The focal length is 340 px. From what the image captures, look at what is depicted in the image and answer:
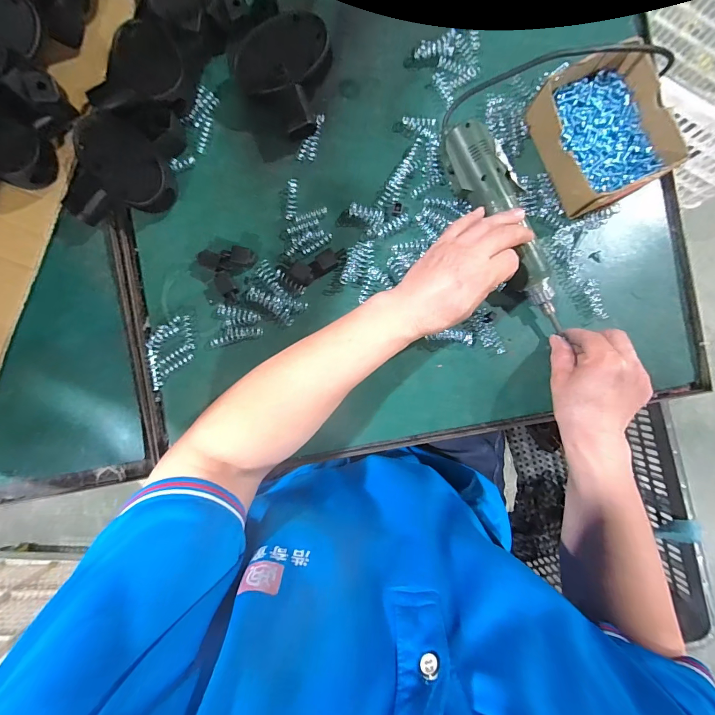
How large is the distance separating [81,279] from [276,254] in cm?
21.9

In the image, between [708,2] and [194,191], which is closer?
[194,191]

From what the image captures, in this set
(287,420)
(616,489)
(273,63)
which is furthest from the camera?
(273,63)

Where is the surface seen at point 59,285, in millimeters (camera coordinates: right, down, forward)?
(-335, -81, 388)

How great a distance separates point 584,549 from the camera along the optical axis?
33.6 cm

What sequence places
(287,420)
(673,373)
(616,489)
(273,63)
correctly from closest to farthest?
(287,420), (616,489), (273,63), (673,373)

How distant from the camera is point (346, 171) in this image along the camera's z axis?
0.399 meters

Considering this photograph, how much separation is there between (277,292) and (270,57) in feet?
0.791

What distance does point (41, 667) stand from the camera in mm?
164

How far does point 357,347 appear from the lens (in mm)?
308

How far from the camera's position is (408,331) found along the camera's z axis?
323 mm

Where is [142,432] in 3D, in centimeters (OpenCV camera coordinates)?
(-23.9, 8.4, 38.4)

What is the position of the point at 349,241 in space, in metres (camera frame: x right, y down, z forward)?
(-0.009, -0.133, 0.395)

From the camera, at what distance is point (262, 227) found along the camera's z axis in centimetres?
39.7

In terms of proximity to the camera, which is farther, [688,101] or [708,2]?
[708,2]

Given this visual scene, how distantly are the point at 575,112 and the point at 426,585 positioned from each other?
0.487m

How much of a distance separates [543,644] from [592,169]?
43.8cm

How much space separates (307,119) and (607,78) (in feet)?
1.084

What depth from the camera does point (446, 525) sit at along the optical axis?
12.23 inches

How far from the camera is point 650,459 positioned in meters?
0.825

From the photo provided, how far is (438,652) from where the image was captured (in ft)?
0.621

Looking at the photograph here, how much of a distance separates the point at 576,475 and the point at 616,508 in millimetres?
40

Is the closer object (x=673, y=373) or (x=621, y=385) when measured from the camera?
(x=621, y=385)
